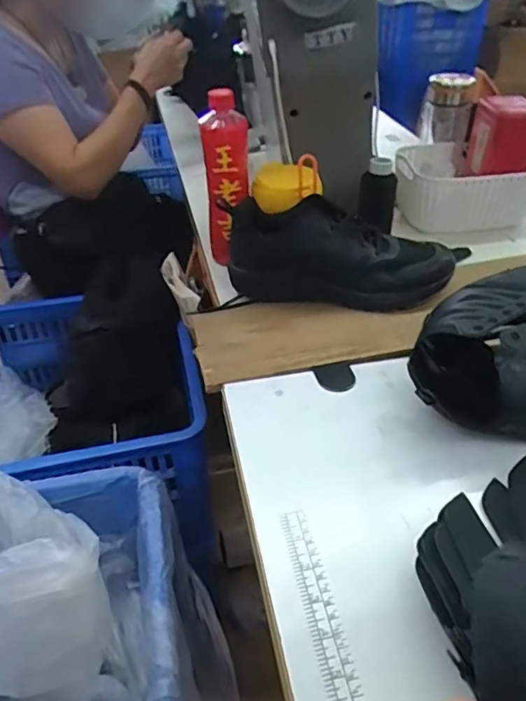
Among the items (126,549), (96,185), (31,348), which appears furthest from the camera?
(96,185)

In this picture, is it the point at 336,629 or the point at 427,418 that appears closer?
the point at 336,629

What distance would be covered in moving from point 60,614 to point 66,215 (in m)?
0.795

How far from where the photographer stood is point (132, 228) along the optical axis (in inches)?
44.74

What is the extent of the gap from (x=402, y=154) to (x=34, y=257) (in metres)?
0.771

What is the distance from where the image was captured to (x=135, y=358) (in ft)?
2.835

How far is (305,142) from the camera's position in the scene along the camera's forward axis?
2.707 feet

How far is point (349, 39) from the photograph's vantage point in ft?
2.311

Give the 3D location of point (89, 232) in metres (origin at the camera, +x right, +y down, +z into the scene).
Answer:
(-0.348, -0.236, 1.112)

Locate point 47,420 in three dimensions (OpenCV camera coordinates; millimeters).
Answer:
(-398, 129, 1030)

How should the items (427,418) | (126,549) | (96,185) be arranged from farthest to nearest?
(96,185)
(126,549)
(427,418)

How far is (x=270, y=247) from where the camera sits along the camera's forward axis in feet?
2.207

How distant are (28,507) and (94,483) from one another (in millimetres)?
129

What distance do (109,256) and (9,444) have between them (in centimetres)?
43.6

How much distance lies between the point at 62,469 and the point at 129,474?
0.311 ft

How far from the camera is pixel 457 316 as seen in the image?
20.28 inches

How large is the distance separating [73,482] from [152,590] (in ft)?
0.659

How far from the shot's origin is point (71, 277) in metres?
1.246

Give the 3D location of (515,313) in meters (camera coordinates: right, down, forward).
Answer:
(0.229, -0.034, 0.505)

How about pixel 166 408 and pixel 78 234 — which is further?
pixel 78 234

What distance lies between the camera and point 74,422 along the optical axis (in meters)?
0.915

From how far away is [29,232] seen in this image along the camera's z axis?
109.8cm

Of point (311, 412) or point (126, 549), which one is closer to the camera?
point (311, 412)
